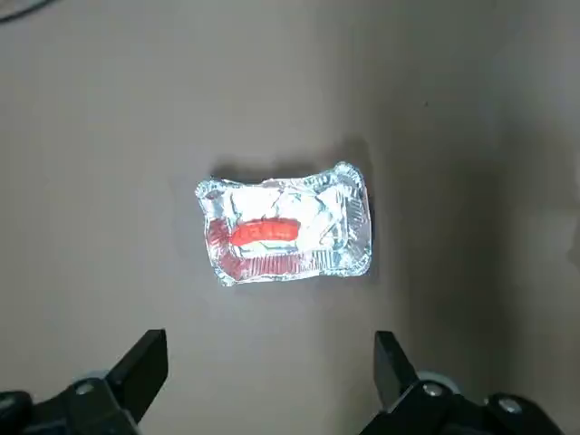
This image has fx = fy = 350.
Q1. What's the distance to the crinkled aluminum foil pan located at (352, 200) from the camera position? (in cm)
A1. The crinkled aluminum foil pan located at (352, 200) sits about 48.4 cm away.

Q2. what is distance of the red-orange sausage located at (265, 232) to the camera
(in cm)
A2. Estimated at 51.0 cm.

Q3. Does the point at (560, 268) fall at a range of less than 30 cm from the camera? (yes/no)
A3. no

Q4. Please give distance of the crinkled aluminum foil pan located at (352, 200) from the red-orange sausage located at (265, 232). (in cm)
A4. The distance is about 13.3 cm.

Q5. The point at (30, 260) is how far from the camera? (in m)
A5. The depth is 0.548 m.

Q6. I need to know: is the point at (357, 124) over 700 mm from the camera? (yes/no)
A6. no

